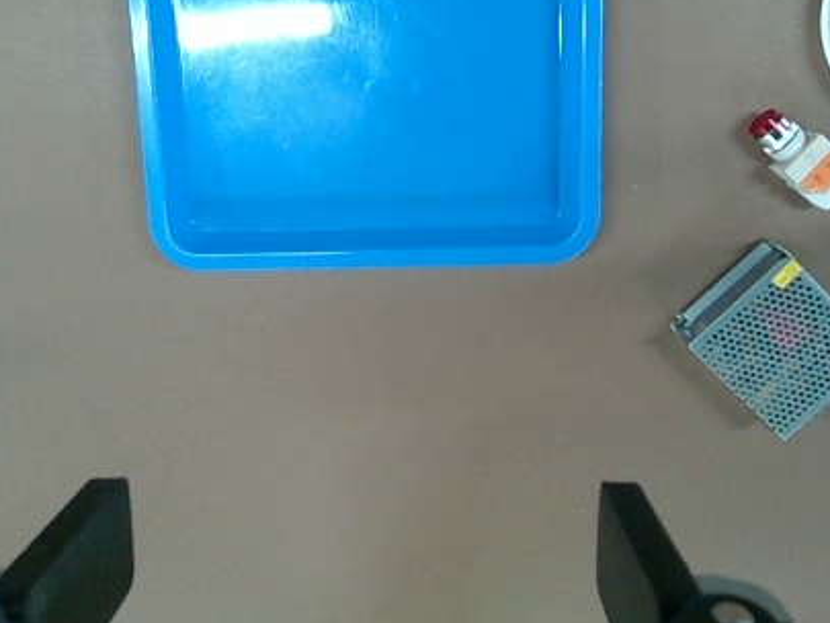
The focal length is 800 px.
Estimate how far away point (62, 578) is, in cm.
12.1
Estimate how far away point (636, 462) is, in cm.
64.4
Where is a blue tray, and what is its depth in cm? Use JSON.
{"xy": [369, 68], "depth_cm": 59.0}
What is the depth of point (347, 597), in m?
0.68
